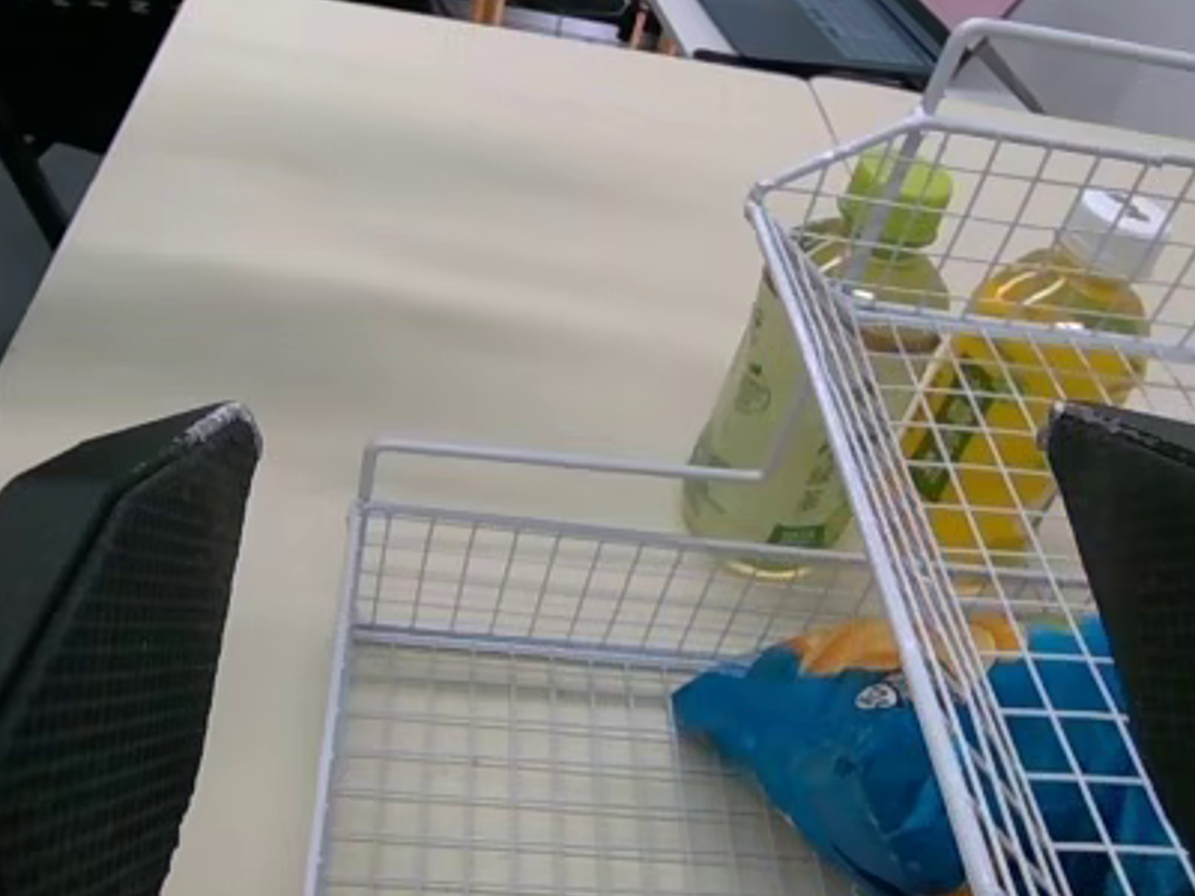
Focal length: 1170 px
[request] Going to the yellow bottle near (x=793, y=506) after the white cap near (x=1112, y=234), would the gripper head left or right?
[reply] Left
[request] If you stood behind the camera looking the way it points, which hand would be on the side of the white cap near (x=1112, y=234): right or left?
[reply] Right
[request] Would turning the camera right swing it away from or toward the yellow bottle near (x=793, y=506)?
[reply] Toward
